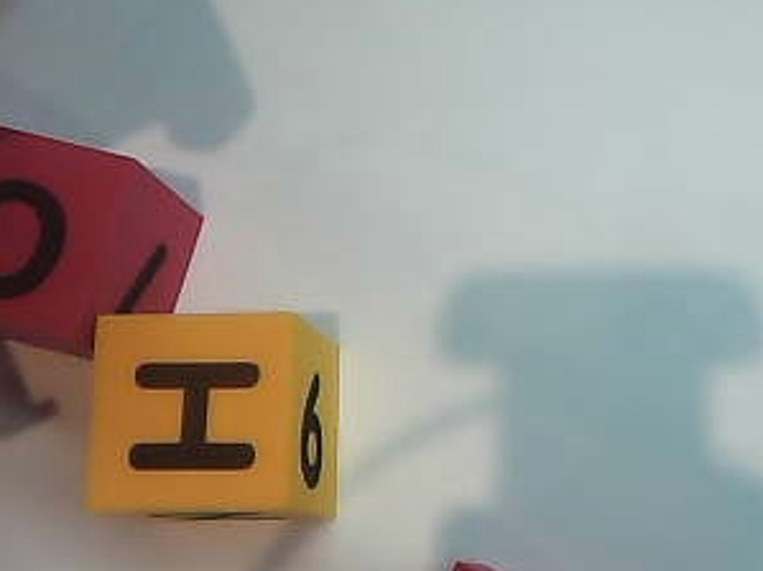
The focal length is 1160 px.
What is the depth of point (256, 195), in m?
0.35
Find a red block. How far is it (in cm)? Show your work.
Position in the image: (44, 233)
Opposite edges: (22, 341), (83, 146)
Span in pixels = √((83 − 22)² + (341 − 146)²) = 204 px
Real span ≈ 5.2 cm
Distance from the camera = focal length × real span ÷ span in pixels = 1160 × 5.2 ÷ 204 = 29.6 cm
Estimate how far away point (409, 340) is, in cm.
33.7
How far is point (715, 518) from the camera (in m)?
0.32
